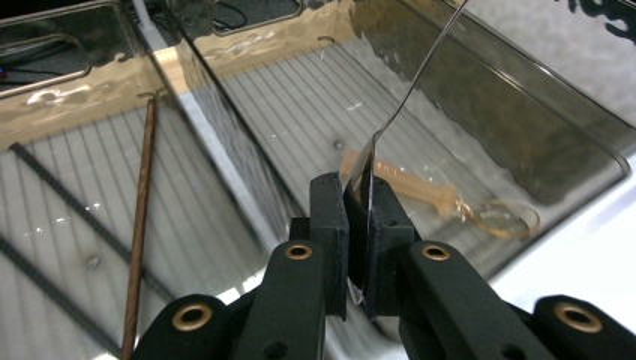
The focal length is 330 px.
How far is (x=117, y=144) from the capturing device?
0.759 ft

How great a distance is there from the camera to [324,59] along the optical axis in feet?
1.001

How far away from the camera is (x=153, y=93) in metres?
0.257

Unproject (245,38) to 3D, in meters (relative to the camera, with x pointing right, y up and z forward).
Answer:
(-0.062, 0.122, 0.280)

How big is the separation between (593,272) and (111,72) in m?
0.356

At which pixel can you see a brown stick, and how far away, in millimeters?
(141, 218), 195 millimeters

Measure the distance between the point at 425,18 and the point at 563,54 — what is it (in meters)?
0.177

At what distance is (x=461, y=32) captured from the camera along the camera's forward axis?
22.1 cm

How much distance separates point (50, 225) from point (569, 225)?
1.105ft

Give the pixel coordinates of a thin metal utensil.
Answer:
[365,165]

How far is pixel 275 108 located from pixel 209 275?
141 mm

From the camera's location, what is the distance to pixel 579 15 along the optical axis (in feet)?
0.950

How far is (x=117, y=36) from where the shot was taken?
0.221 meters

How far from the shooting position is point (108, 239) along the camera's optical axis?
0.624 ft

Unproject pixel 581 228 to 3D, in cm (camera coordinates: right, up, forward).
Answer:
(18.3, -3.4, 22.3)

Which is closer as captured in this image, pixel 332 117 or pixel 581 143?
pixel 581 143

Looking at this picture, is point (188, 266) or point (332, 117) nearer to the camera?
point (188, 266)

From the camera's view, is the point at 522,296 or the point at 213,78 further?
the point at 522,296

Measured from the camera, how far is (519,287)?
19.5 centimetres
